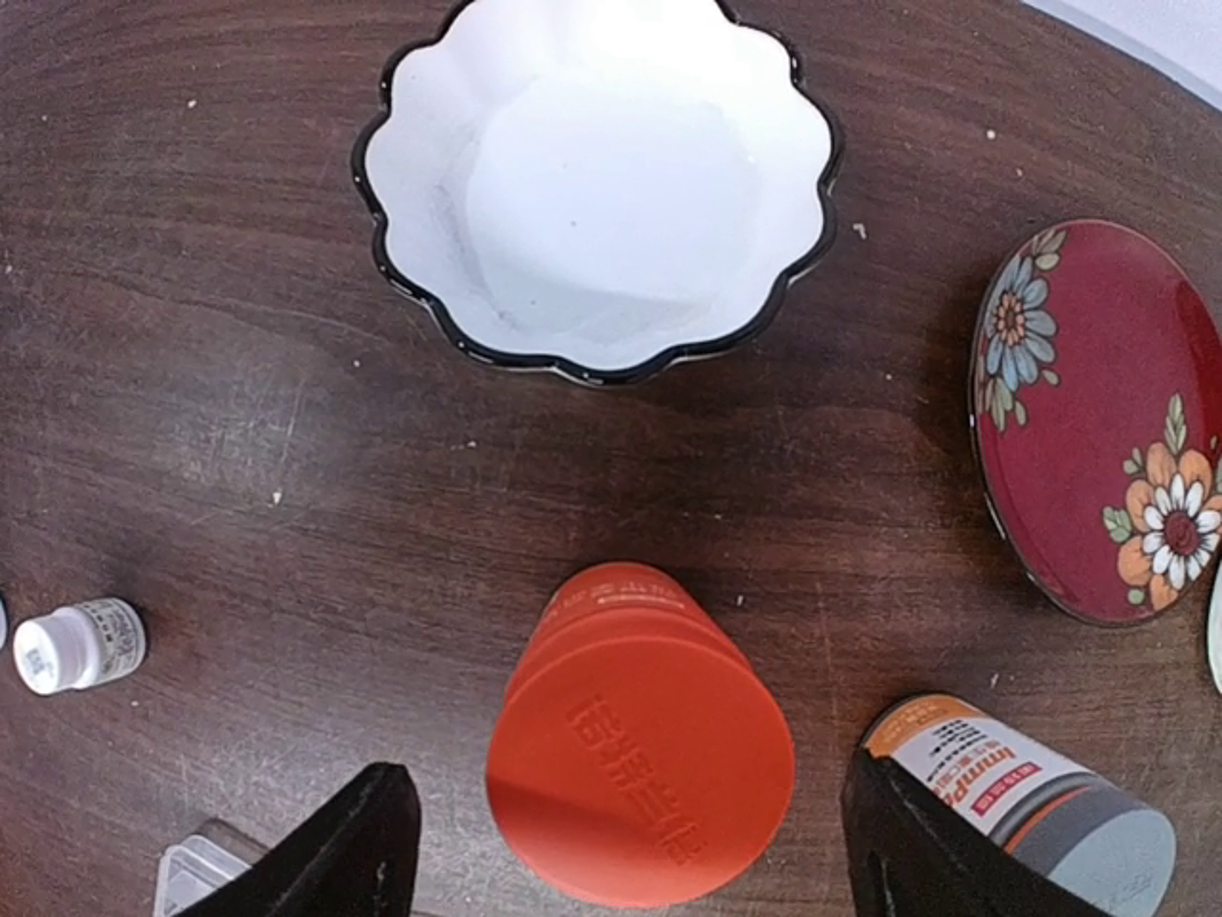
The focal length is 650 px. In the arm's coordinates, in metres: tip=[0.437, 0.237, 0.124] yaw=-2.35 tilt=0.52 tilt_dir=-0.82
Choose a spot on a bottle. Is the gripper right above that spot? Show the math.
Bottle: at (86, 644)
Where the gripper would land: (630, 794)
Offset right in the image ≈ -0.182 m
Offset up in the image ≈ 0.000 m
Image right, in the arm's axes = (cos(yaw), sin(yaw)) = (cos(-2.35), sin(-2.35)) = (-0.703, -0.711)
Image up, in the arm's axes = (-sin(yaw), cos(yaw)) = (0.711, -0.703)
Move = offset right * image right + offset up * image up = -0.182 * (-0.703, -0.711) + 0.000 * (0.711, -0.703) = (0.128, 0.129) m
Target = tip + move = (0.437, 0.237) + (0.128, 0.129) = (0.565, 0.366) m
Distance to move = sqrt(0.128^2 + 0.129^2) = 0.182 m
Lined up (within 0.02 m)? 0.182 >= 0.02, so no
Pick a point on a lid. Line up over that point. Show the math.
Lid: at (1096, 352)
Where the gripper would land: (630, 794)
Offset right in the image ≈ 0.189 m
Offset up in the image ≈ 0.102 m
Image right, in the arm's axes = (cos(yaw), sin(yaw)) = (cos(-2.35), sin(-2.35)) = (-0.703, -0.711)
Image up, in the arm's axes = (-sin(yaw), cos(yaw)) = (0.711, -0.703)
Move = offset right * image right + offset up * image up = 0.189 * (-0.703, -0.711) + 0.102 * (0.711, -0.703) = (-0.060, -0.206) m
Target = tip + move = (0.437, 0.237) + (-0.060, -0.206) = (0.377, 0.031) m
Distance to move = sqrt((-0.060)^2 + (-0.206)^2) = 0.215 m
Lined up before moving (within 0.02 m)? 0.215 >= 0.02, so no
